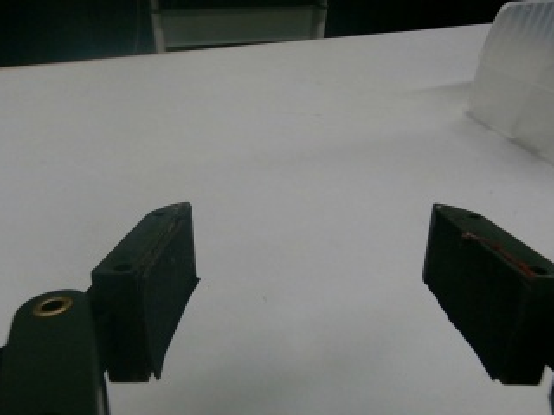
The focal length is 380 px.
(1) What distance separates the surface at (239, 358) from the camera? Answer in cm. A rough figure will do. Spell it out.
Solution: seventeen centimetres
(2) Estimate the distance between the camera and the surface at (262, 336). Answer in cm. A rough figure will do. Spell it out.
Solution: seventeen centimetres
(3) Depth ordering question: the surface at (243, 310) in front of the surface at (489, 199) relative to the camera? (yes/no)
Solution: yes
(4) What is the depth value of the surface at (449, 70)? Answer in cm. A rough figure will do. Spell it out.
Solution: forty-four centimetres
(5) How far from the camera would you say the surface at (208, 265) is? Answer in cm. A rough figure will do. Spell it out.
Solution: twenty centimetres
